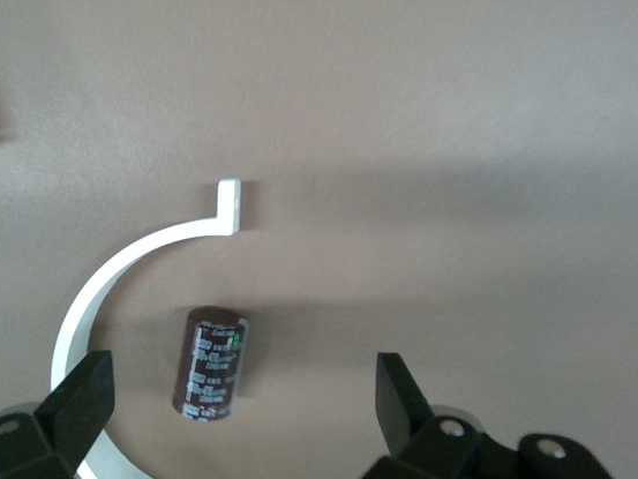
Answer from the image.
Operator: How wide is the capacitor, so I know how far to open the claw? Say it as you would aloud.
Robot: thirty millimetres
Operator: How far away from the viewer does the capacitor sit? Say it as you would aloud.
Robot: two hundred seven millimetres
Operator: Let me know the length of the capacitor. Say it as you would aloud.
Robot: fifty-two millimetres
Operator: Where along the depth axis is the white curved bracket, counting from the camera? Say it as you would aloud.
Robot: two hundred twenty-six millimetres
